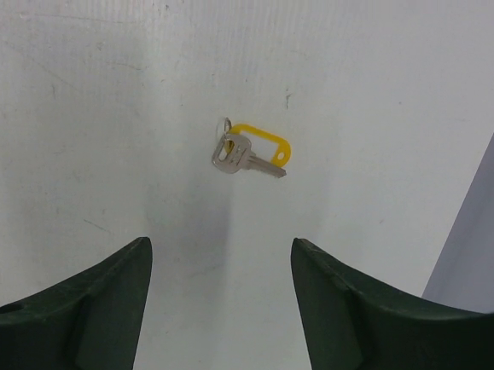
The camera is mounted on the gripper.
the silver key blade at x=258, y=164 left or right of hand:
right
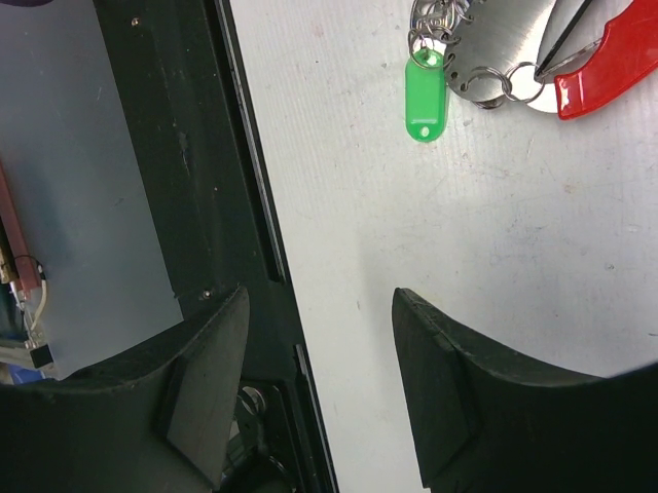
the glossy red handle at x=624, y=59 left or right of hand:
right
